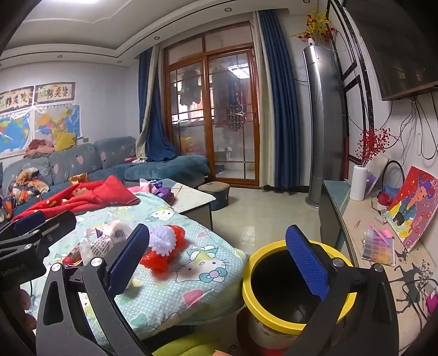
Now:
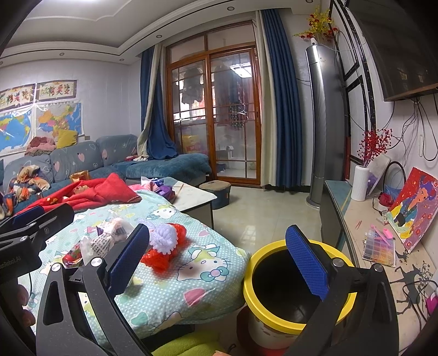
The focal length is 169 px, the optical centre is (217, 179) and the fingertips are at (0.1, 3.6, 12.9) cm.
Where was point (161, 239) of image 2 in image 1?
[160, 241]
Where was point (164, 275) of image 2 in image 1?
[163, 276]
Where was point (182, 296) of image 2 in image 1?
[181, 298]
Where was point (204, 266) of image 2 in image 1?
[203, 267]
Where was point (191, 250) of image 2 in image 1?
[189, 252]
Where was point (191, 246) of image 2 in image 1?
[190, 248]
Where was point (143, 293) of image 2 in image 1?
[143, 294]
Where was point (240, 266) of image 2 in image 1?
[239, 267]
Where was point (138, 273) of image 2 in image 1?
[137, 275]
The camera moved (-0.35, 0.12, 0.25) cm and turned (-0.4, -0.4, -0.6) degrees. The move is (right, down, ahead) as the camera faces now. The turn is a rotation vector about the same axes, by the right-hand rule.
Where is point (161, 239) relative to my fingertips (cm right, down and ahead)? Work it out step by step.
In image 1: (160, 241)
Lens distortion: small
Without the rotation = (160, 241) rotated by (0.4, 0.4, 0.6) degrees = (161, 239)
Parallax in x = 161 - 161 = 0 px, too small to triangulate
Depth ≈ 24.5 cm
Right of the camera ≈ -8.8 cm
Down from the camera ≈ 9.4 cm
From the fingertips = (right, down, depth) - fingertips = (-8.8, 9.4, 24.5) - (0.1, 3.6, 12.9) = (-8.9, 5.8, 11.6) cm
Between the fingers? no
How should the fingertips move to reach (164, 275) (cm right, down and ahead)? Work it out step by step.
In image 1: (163, 276)
Lens distortion: too large to triangulate
Depth ≈ 25.5 cm
Right of the camera ≈ -9.5 cm
Down from the camera ≈ 17.0 cm
From the fingertips = (right, down, depth) - fingertips = (-9.5, 17.0, 25.5) - (0.1, 3.6, 12.9) = (-9.6, 13.4, 12.6) cm
Between the fingers? no
